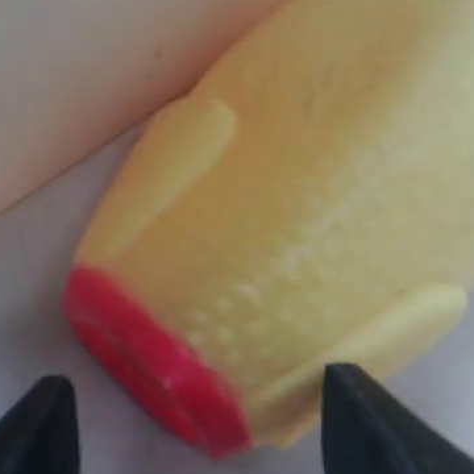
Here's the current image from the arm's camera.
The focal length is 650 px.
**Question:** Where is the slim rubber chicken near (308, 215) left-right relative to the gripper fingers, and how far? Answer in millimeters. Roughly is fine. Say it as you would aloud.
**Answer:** right by twenty millimetres

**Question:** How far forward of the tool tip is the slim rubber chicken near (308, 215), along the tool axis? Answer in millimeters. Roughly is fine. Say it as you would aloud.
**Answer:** thirteen millimetres

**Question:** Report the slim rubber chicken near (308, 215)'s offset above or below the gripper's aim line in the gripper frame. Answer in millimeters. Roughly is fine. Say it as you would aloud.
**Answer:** up by thirty-seven millimetres

